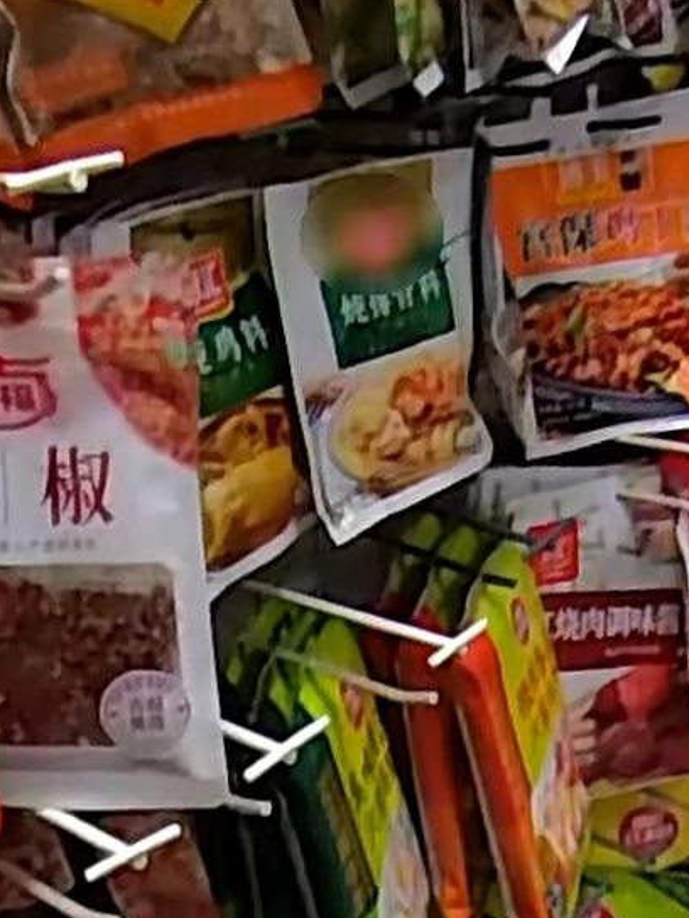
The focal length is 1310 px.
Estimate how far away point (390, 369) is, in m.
0.645
